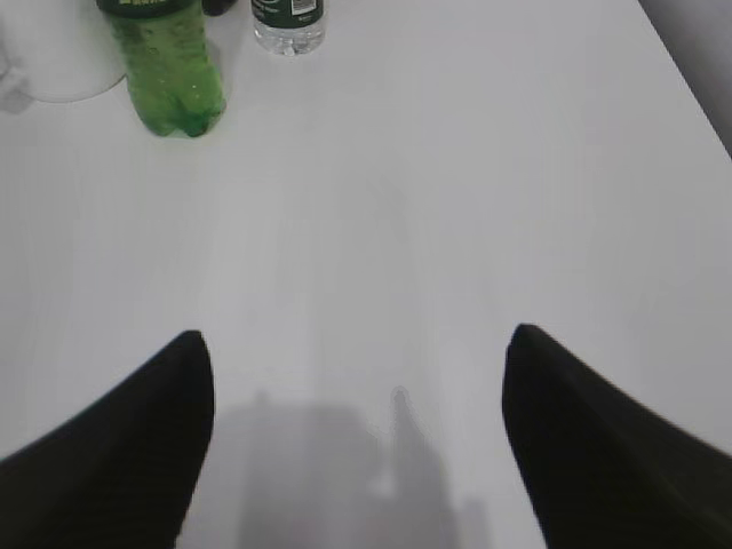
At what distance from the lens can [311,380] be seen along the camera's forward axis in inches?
9.70

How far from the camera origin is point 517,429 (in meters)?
0.113

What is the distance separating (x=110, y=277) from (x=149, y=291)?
2.2 centimetres

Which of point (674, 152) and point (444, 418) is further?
point (674, 152)

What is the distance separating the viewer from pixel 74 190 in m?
0.310

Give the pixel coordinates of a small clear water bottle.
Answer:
[288,23]

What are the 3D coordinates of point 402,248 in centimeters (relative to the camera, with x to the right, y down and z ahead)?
(1.7, -0.3, 29.1)

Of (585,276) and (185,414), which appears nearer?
(185,414)

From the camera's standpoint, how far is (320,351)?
0.255m

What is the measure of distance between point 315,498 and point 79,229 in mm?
184

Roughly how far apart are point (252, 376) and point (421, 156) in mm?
164

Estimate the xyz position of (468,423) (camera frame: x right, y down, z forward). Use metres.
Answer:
(0.042, 0.072, 0.237)

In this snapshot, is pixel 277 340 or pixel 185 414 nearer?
pixel 185 414

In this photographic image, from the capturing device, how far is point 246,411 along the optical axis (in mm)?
237

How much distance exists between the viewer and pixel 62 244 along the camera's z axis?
11.30 inches

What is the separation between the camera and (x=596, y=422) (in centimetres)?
8.2

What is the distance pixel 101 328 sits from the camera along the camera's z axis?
10.18 inches

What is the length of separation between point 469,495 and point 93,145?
0.279 metres
